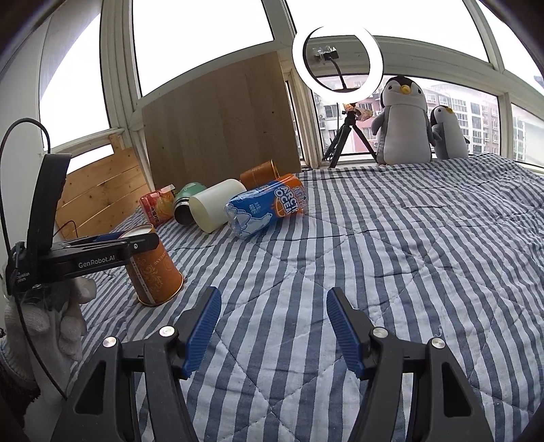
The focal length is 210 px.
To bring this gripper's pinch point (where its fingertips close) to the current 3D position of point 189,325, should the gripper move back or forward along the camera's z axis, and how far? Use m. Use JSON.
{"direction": "back", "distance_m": 0.050}

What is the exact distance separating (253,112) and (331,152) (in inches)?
10.87

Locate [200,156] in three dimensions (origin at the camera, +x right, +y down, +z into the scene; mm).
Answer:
(-234, -257, 620)

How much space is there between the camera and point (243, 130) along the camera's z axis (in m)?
0.559

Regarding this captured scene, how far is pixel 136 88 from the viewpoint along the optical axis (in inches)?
22.59

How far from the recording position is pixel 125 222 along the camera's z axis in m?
0.585

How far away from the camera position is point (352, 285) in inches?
7.46

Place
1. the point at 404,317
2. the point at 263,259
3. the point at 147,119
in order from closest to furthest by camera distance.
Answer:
the point at 404,317, the point at 263,259, the point at 147,119

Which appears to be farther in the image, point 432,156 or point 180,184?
point 180,184

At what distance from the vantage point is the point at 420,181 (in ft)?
1.223

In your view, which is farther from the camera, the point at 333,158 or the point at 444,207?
the point at 333,158

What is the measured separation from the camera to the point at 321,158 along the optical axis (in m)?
0.645

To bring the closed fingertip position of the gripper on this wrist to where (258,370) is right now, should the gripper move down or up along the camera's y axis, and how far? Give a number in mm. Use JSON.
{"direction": "down", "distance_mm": 65}

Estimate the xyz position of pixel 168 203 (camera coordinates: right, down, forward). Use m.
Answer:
(-0.256, -0.079, 0.467)

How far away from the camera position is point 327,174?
1.643 ft

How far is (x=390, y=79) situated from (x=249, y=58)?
1.394ft

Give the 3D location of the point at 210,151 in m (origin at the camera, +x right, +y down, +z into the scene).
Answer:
(-0.196, -0.268, 0.606)

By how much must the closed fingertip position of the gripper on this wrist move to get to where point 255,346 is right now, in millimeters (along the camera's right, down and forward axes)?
(-15, 54, 24)

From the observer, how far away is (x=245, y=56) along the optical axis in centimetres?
48.1

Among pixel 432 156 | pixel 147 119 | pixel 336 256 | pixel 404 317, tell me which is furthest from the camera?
pixel 147 119

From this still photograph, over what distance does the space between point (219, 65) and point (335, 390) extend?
31.83 inches

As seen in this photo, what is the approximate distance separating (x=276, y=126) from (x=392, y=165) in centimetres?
35.1

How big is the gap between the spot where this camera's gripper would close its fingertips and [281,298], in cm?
7.2

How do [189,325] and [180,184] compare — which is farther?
[180,184]

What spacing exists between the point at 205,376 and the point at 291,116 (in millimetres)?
594

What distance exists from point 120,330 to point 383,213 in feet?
1.324

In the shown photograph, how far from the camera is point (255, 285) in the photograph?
0.726ft
